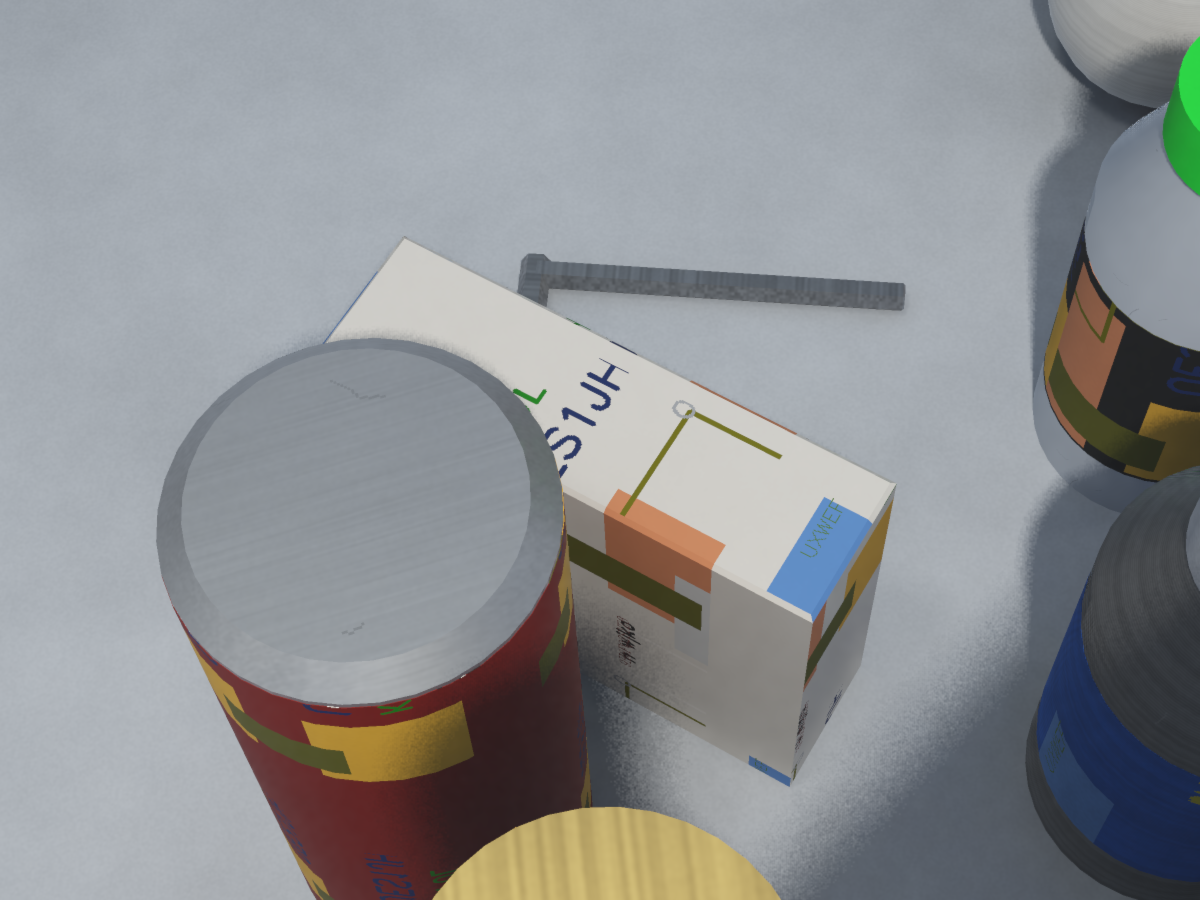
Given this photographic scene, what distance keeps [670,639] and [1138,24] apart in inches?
6.33

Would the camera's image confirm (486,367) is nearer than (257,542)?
No

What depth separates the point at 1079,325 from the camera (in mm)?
398

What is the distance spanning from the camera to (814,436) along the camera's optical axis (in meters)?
0.442

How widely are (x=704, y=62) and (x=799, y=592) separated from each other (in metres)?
0.178

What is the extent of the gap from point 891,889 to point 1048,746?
0.039 m

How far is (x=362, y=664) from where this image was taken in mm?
277

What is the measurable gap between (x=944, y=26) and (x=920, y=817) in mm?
180

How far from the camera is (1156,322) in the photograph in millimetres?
374

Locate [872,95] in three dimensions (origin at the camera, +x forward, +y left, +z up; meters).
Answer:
(0.480, -0.058, 0.076)

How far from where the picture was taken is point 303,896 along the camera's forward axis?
15.79 inches

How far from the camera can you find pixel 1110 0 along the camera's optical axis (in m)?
0.441

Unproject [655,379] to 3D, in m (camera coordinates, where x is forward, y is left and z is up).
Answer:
(0.361, -0.009, 0.011)

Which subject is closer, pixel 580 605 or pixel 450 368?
pixel 450 368

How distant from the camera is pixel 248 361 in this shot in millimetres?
453

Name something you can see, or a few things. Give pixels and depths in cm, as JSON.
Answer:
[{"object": "can", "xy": [382, 608], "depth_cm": 28.0}, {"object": "hex key", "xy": [704, 285], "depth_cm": 45.2}]

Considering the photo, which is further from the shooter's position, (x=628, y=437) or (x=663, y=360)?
(x=663, y=360)

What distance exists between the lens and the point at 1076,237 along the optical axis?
18.17 inches
